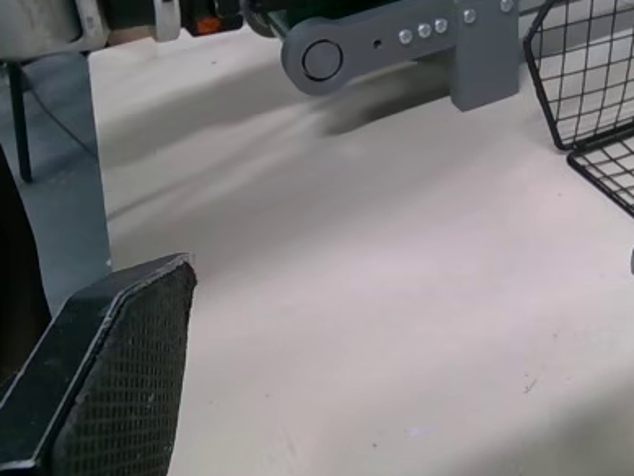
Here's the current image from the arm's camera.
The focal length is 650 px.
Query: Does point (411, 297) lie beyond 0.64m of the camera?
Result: no
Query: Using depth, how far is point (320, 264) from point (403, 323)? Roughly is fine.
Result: about 0.05m
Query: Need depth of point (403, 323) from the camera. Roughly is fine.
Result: about 0.25m
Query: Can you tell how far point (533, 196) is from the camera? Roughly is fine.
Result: about 0.30m
